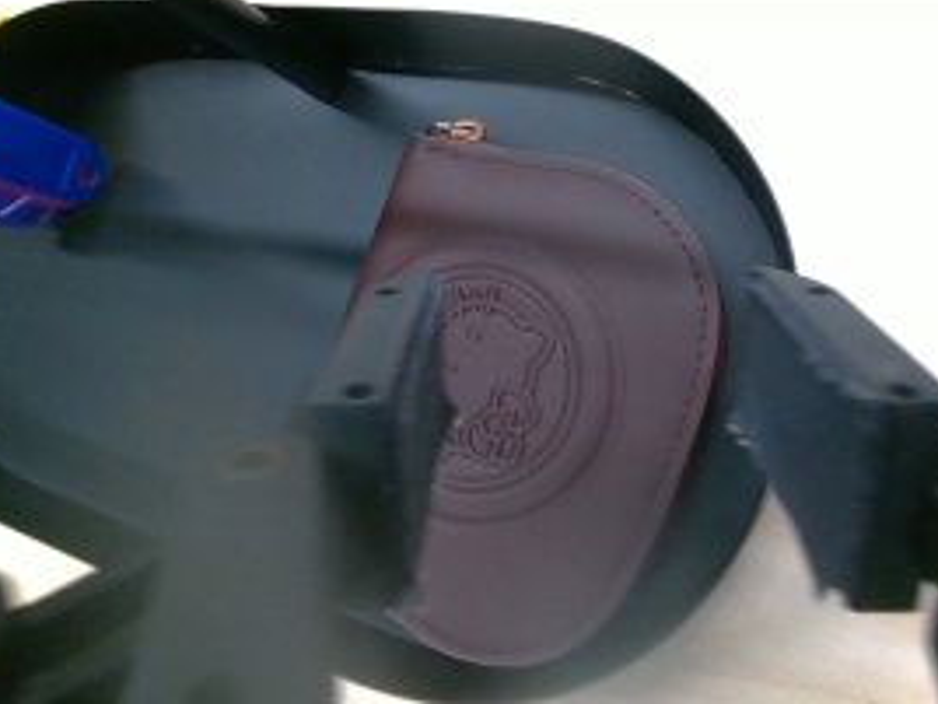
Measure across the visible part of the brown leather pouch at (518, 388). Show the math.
Physical size ≈ 10.8 cm
Edges: (442, 649), (585, 162)
Apparent size = √((585 - 442)² + (649 - 162)²) = 508 px
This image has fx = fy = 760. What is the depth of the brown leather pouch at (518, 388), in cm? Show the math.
Depth = focal length × physical size / apparent size = 760 × 10.8 / 508 = 16.2 cm
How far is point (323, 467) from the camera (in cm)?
7.1
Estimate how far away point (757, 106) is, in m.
0.186
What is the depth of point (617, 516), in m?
0.155
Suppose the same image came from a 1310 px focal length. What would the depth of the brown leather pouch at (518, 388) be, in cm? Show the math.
Depth = focal length × physical size / apparent size = 1310 × 10.8 / 508 = 27.9 cm
